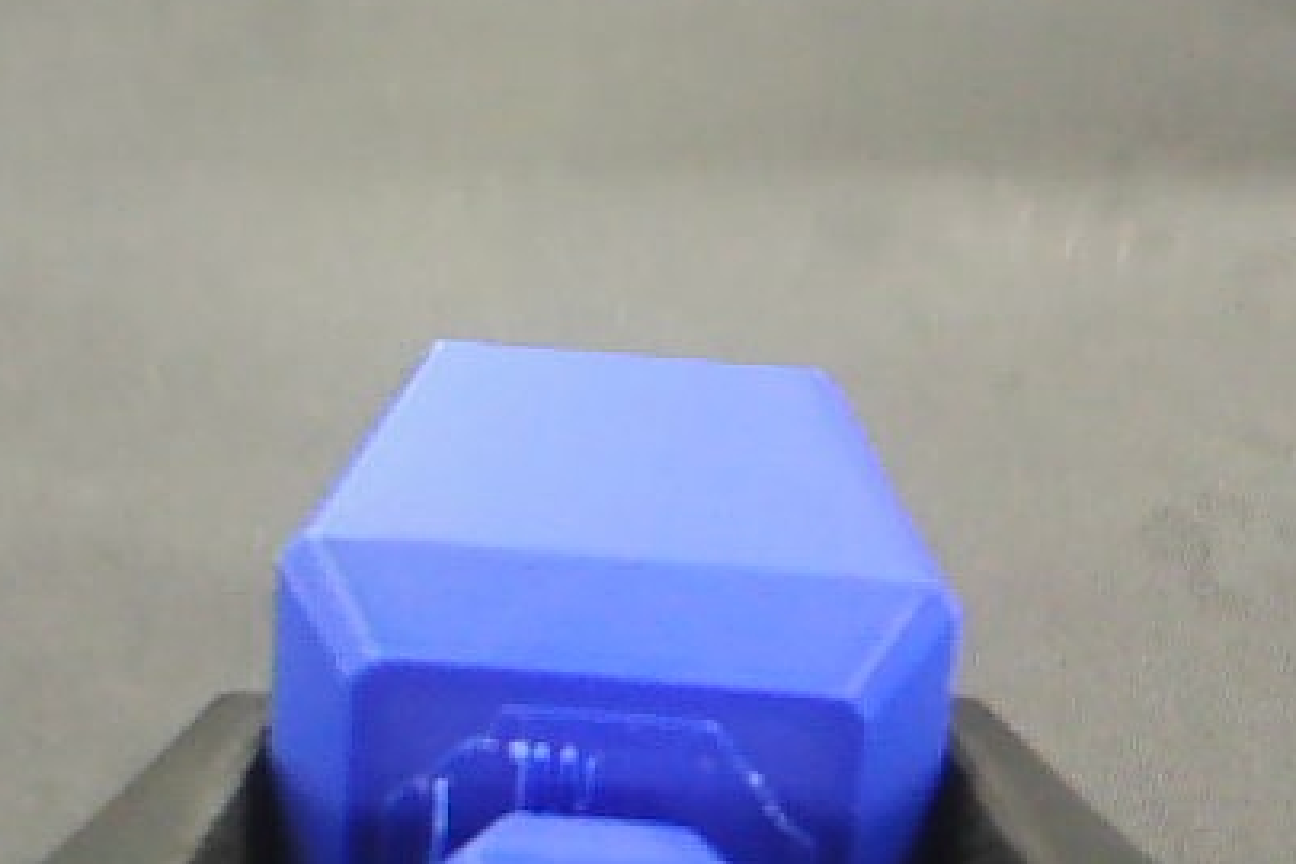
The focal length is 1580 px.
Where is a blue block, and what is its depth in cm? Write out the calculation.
Location: (622, 625)
Opposite edges: (269, 749), (929, 800)
Size in the image = sqrt((929 - 269)**2 + (800 - 749)**2) = 662 px
Actual size ~ 4.5 cm
Depth = focal length * actual size / size in the image = 1580 * 4.5 / 662 = 10.7 cm
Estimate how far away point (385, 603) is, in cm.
10.3
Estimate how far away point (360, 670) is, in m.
0.098
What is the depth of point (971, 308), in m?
0.577
